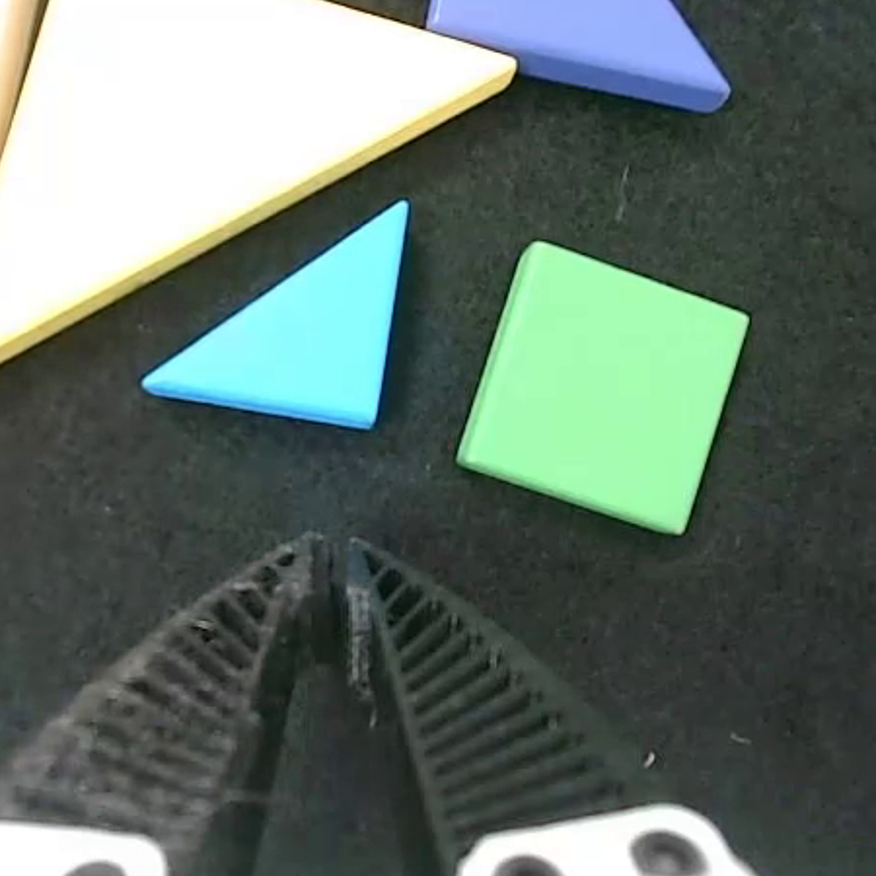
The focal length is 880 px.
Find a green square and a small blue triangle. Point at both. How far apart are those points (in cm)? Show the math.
Green square: pixel (610, 361), depth ≈ 13.1 cm
Small blue triangle: pixel (298, 355), depth ≈ 12.9 cm
Difference across the image ≈ 4.6 cm
Depth difference = 13.1 − 12.9 = 0.2 cm
Straight-line distance = √(difference across the image² + depth difference²) = √(4.6² + 0.2²) = 4.6 cm
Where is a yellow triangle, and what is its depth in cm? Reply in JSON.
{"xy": [182, 115], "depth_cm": 13.2}
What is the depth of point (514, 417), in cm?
13.0
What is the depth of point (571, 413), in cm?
13.0
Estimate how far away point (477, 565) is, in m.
0.135
